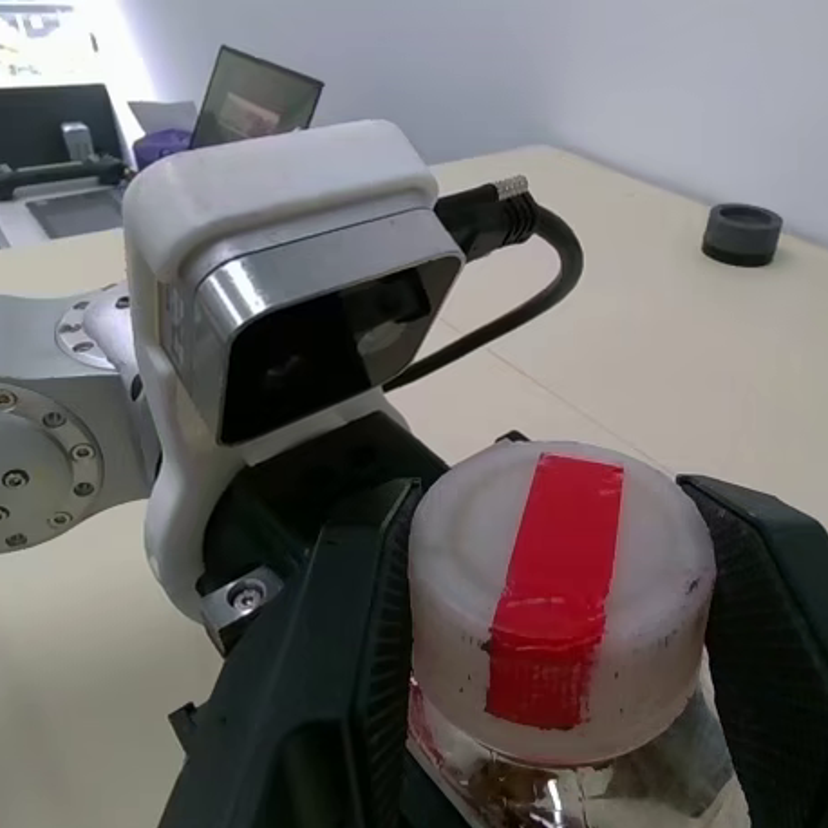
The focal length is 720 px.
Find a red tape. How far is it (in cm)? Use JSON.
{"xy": [548, 624], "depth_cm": 7.6}
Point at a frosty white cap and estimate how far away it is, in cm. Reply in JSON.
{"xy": [564, 559], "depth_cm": 8.3}
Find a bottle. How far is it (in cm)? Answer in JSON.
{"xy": [564, 724], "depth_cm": 7.9}
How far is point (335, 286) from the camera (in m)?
0.099
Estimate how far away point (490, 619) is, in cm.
7.7
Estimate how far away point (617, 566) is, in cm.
8.2
